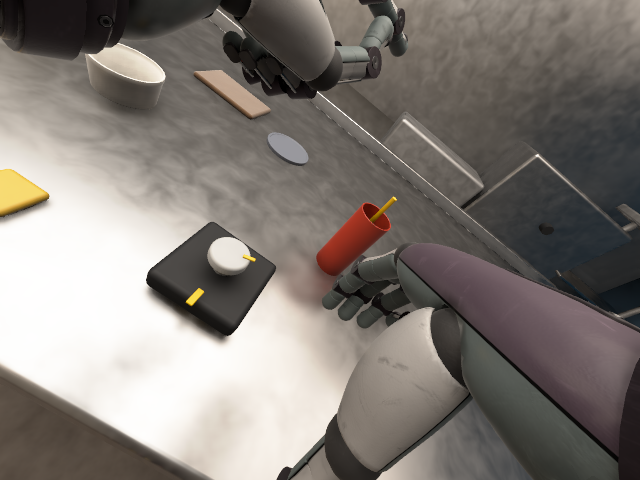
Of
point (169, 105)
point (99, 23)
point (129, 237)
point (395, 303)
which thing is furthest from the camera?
point (169, 105)

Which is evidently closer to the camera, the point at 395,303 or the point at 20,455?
the point at 395,303

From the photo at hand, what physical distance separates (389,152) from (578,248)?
1.235m

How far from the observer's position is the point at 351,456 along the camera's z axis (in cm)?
8.4

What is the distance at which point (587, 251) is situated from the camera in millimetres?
1392

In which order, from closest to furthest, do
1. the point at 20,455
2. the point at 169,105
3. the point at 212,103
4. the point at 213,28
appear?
the point at 169,105 < the point at 212,103 < the point at 20,455 < the point at 213,28

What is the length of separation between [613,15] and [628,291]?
1.666 m

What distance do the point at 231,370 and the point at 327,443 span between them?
0.244 metres

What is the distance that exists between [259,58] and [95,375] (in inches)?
11.68

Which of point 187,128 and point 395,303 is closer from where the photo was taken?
point 395,303

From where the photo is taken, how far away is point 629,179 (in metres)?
1.433

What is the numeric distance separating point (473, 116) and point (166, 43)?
152.6cm

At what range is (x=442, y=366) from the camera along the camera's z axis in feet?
0.231

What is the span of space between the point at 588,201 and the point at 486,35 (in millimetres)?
962

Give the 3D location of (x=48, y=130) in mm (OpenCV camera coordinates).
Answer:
(-374, -151, 356)

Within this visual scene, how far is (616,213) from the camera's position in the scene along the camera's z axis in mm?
1539

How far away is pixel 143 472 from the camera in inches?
31.58

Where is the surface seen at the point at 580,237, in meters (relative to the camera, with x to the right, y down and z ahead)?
(1.374, -0.013, 1.364)

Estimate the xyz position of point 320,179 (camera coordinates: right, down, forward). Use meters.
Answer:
(0.001, -0.162, 0.691)

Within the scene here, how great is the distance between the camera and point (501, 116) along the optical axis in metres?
1.445

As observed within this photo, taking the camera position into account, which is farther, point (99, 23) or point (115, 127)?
point (115, 127)

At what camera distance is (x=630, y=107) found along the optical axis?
1.277 meters

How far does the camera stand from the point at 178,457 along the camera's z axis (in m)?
0.233
